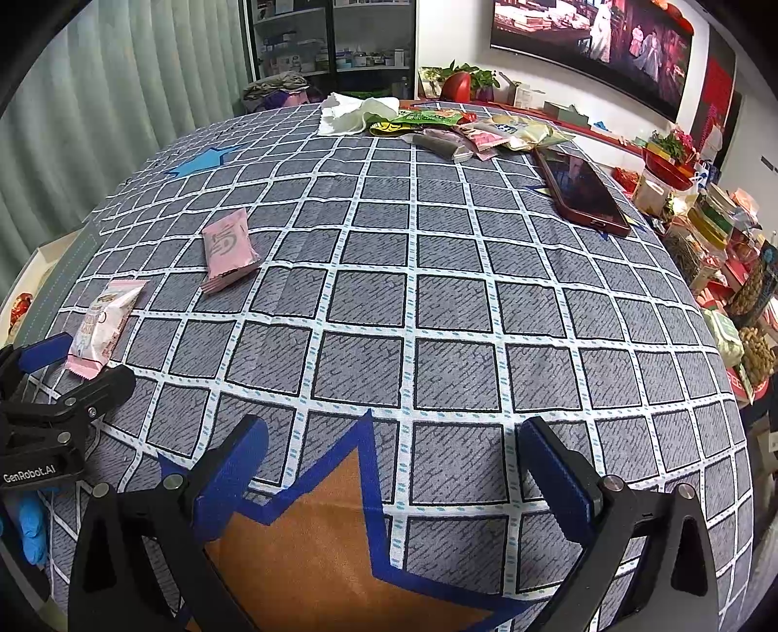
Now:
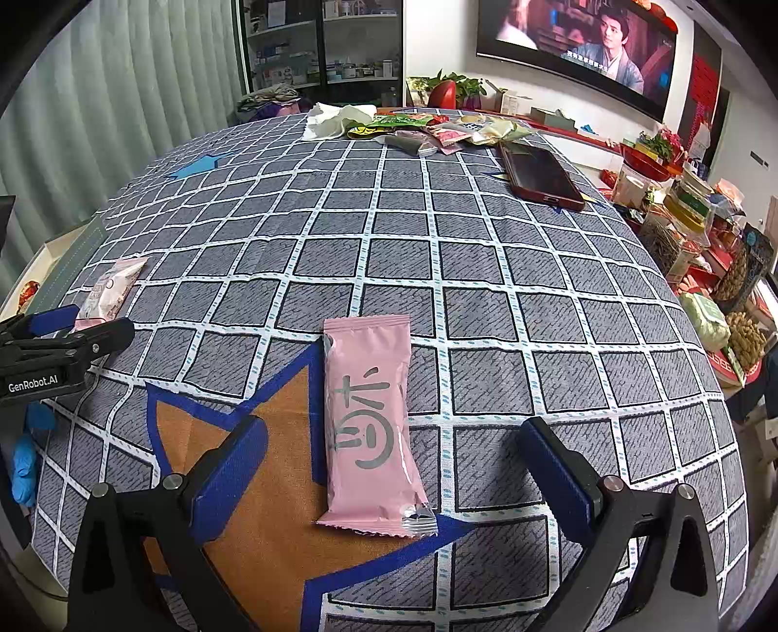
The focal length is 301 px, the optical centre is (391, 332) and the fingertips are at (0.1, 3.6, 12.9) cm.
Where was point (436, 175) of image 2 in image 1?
[477, 187]
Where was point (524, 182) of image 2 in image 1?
[569, 200]
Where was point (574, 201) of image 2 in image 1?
[621, 227]
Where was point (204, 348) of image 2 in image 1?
[223, 416]
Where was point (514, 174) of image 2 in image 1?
[557, 189]
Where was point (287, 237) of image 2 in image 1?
[314, 266]
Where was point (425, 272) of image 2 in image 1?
[484, 322]
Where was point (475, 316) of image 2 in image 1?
[541, 382]
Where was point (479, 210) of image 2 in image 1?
[530, 236]
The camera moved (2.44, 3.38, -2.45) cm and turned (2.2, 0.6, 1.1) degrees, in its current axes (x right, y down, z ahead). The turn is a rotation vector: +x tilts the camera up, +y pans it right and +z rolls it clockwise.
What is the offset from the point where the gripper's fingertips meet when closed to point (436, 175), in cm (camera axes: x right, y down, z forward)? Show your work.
Match in image 1: (477, 187)
Lens distortion: too large to triangulate
Depth: about 24.9 cm
Right of the camera: about 4.2 cm
Down from the camera: about -14.6 cm
From the fingertips = (right, down, depth) - fingertips = (4.2, -14.6, 24.9) - (0.1, 3.6, 12.9) = (4.1, -18.2, 12.0) cm
Between the fingers? no
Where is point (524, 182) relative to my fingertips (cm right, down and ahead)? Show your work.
Match in image 1: (569, 200)
Lens distortion: too large to triangulate
Depth: about 23.5 cm
Right of the camera: about 12.4 cm
Down from the camera: about -14.0 cm
From the fingertips = (right, down, depth) - fingertips = (12.4, -14.0, 23.5) - (0.1, 3.6, 12.9) = (12.3, -17.6, 10.6) cm
Between the fingers? no
